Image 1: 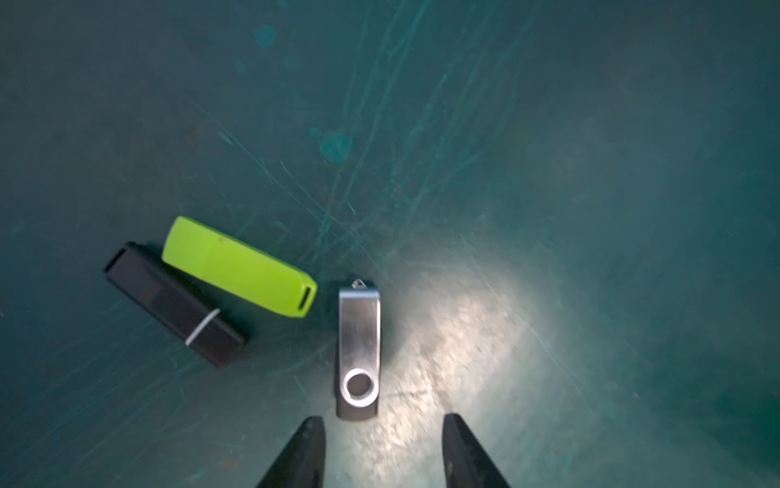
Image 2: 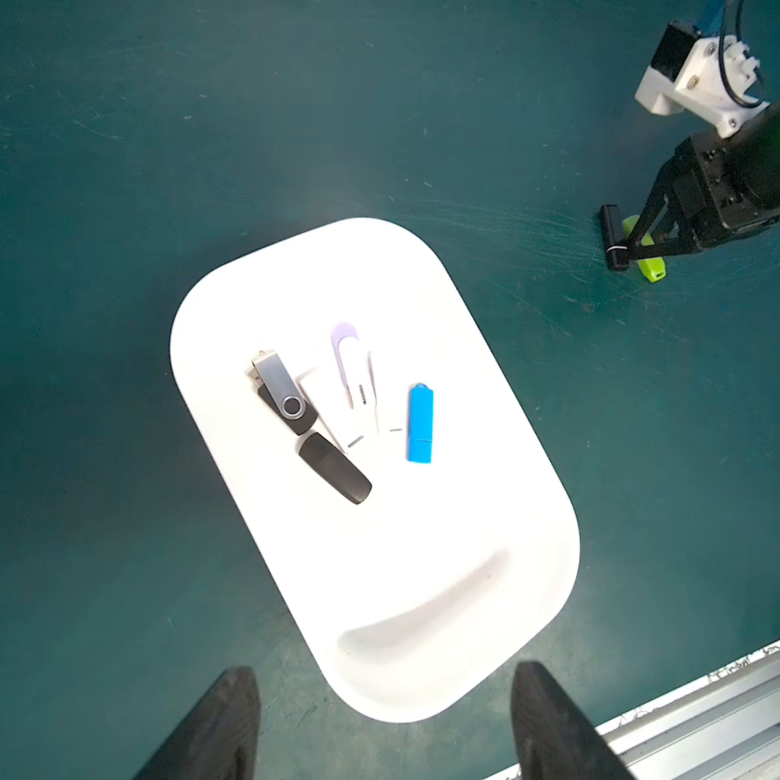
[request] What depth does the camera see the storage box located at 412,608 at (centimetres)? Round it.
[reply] 28 centimetres
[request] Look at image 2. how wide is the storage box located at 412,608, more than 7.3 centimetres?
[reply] yes
